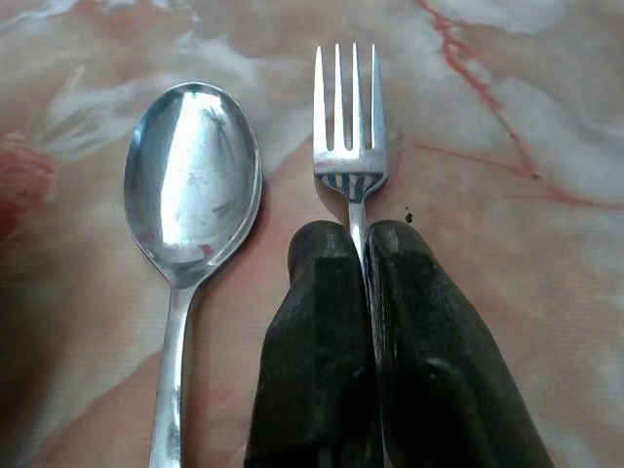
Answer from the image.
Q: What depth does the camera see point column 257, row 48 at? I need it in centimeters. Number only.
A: 15.3
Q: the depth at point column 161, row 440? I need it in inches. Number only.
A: 3.1
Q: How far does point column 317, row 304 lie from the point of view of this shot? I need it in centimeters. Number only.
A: 6.5
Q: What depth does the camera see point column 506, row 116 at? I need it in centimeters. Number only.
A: 12.9
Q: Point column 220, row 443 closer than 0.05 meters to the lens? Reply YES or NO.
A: NO
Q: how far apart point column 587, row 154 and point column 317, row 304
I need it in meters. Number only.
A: 0.105
